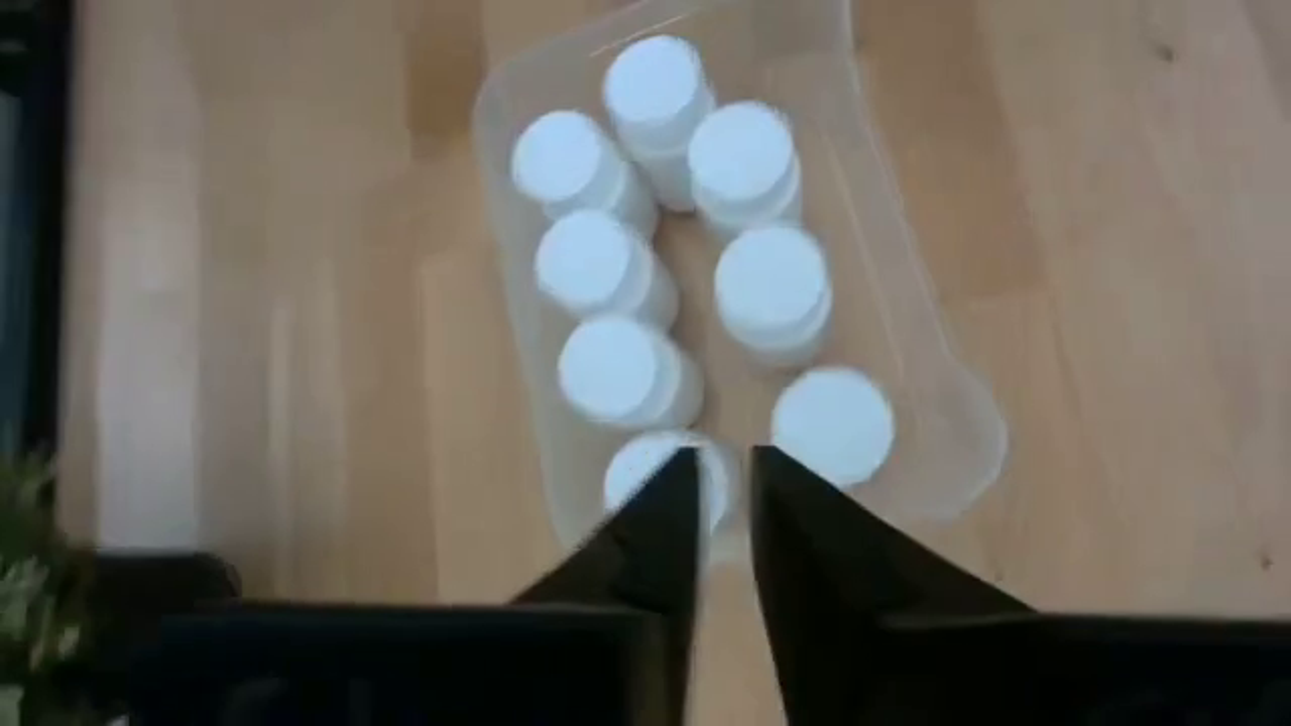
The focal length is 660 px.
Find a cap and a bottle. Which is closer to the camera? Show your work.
Cap: at (832, 416), depth ≈ 20.2 cm
Bottle: at (656, 91), depth ≈ 23.1 cm
Compare the depths: 20.2 < 23.1
Closer to the camera: cap
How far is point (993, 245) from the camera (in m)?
0.27
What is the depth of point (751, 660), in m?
0.27
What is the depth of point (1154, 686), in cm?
3.5
